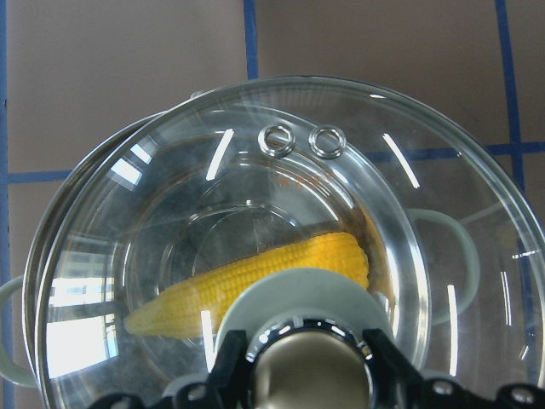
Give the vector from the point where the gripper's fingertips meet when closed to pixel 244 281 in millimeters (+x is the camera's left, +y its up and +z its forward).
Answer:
(32, 9, 93)

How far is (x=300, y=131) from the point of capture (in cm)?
21.0

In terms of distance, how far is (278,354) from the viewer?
127 millimetres

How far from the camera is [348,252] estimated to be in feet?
0.88

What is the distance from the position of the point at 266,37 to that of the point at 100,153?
23.1cm

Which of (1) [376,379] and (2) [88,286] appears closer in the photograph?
(1) [376,379]

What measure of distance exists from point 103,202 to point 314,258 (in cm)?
13.9

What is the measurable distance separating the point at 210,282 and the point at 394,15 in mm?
303

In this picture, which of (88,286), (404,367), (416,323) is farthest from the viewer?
(416,323)

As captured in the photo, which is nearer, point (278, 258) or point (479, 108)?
point (278, 258)

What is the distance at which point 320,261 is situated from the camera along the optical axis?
269 mm

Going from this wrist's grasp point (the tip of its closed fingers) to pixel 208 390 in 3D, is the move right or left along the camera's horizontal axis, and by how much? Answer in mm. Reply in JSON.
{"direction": "left", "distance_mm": 30}

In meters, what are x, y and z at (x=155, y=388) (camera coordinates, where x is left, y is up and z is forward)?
(0.067, -0.103, 0.215)

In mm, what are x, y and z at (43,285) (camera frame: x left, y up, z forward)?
(112, -40, 187)

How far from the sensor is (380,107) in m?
0.20

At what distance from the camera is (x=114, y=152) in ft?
0.65

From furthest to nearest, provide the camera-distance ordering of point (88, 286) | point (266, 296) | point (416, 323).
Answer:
point (416, 323) → point (88, 286) → point (266, 296)

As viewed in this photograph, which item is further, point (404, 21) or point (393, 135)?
point (404, 21)

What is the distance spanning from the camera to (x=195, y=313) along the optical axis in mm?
234

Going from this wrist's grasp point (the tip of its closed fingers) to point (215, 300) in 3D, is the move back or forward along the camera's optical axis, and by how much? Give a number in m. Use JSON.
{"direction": "forward", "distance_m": 0.084}

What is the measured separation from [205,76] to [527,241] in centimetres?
29.8

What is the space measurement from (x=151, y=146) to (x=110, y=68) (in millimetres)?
224

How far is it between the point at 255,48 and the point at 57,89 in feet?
0.64

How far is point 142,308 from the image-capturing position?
0.718ft

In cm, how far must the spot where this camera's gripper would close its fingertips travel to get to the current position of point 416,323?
10.1

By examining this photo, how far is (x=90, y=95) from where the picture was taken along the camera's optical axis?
0.38 m

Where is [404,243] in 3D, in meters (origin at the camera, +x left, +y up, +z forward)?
(-0.075, -0.024, 0.233)
